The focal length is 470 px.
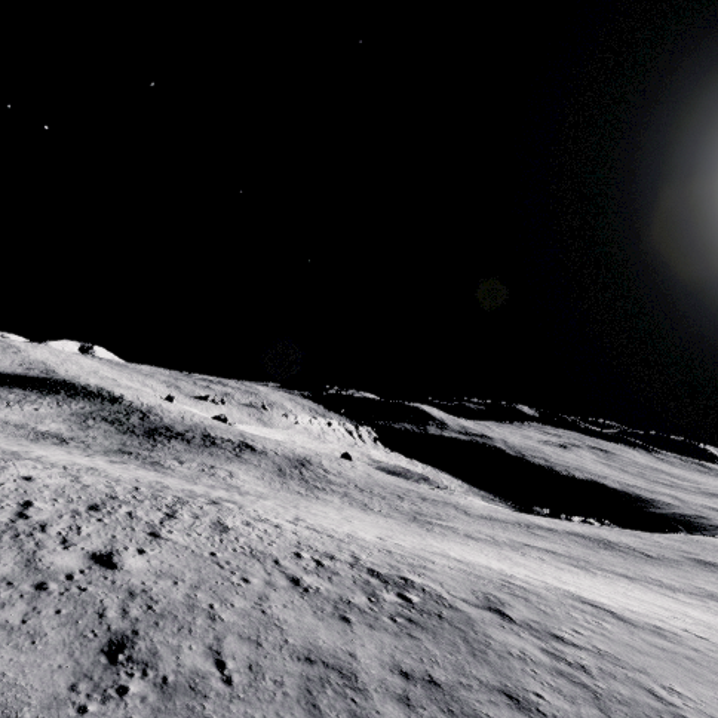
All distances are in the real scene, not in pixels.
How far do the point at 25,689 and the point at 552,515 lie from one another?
2868 inches

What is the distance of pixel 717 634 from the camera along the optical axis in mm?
19832

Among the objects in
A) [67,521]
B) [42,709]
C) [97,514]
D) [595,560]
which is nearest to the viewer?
[42,709]

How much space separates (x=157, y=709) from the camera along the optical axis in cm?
917

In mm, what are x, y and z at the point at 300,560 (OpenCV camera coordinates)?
(-1979, 7287, 18101)

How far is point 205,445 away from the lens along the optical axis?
66846 millimetres

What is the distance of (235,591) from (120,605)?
116 inches

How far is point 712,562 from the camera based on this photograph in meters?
46.9

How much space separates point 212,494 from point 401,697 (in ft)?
74.5

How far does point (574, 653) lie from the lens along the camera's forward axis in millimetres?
14014

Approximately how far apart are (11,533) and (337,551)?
11.0 metres

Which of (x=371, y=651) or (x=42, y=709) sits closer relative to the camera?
(x=42, y=709)

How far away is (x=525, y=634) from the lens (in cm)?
1487

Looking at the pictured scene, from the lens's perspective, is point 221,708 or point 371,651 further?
point 371,651

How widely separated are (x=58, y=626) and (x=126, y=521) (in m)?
7.82

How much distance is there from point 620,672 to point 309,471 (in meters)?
52.5

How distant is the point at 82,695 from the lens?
9.29 m

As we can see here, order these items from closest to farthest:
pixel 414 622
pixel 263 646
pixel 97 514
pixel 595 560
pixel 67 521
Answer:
pixel 263 646, pixel 414 622, pixel 67 521, pixel 97 514, pixel 595 560

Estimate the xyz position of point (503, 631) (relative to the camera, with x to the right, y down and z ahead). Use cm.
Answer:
(451, 831, 1478)

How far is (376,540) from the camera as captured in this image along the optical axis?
25659 mm

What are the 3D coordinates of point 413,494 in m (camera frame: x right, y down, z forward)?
(7.27, 17.24, 61.17)

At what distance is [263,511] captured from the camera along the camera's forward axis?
27783 millimetres

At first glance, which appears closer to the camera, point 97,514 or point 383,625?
point 383,625
